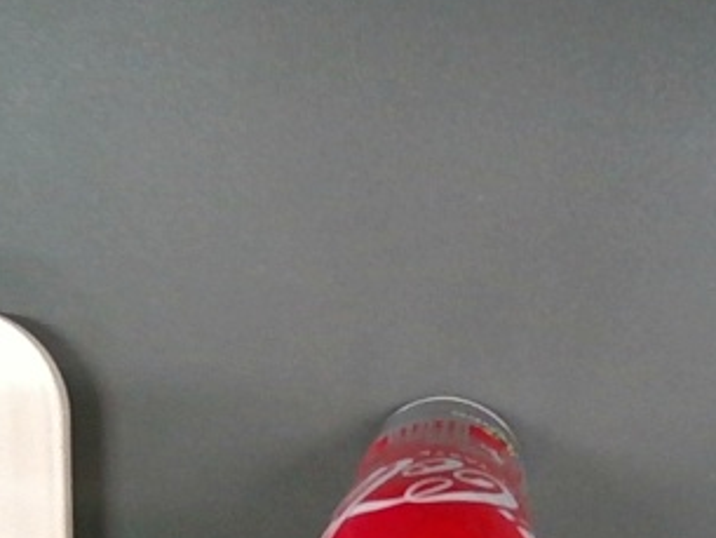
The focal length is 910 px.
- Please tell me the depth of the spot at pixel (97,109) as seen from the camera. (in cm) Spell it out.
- Thirty centimetres.
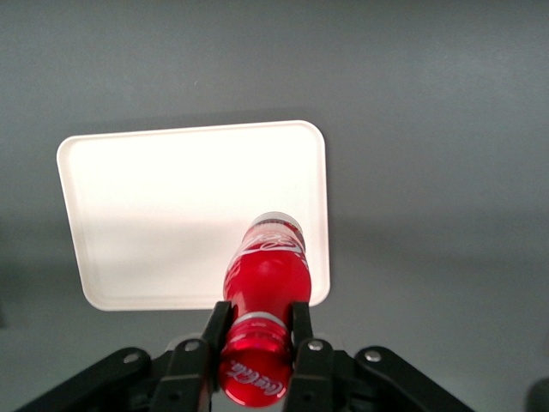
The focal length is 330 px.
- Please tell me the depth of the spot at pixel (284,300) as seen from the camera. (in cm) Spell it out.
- Sixteen centimetres.
